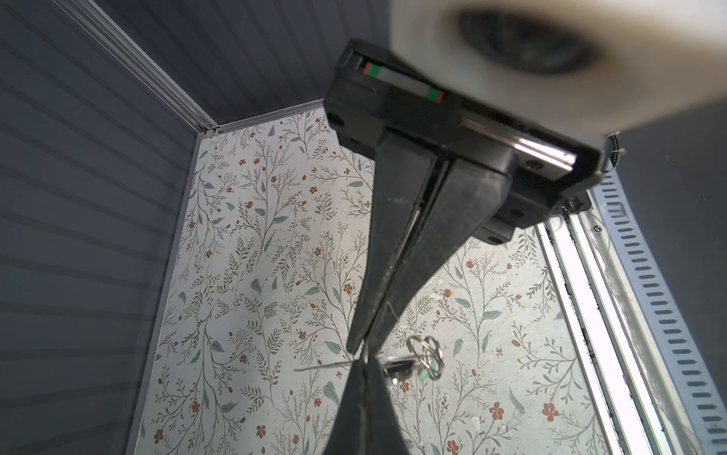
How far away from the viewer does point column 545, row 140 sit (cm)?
8.9 cm.
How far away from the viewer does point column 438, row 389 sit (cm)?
36.4 cm.
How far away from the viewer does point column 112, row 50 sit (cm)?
51.8 cm.
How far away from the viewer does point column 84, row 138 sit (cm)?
45.8 cm.
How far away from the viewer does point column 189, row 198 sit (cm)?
61.1 cm.
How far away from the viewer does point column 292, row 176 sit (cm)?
55.9 cm.
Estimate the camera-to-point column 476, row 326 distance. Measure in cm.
38.1 cm.
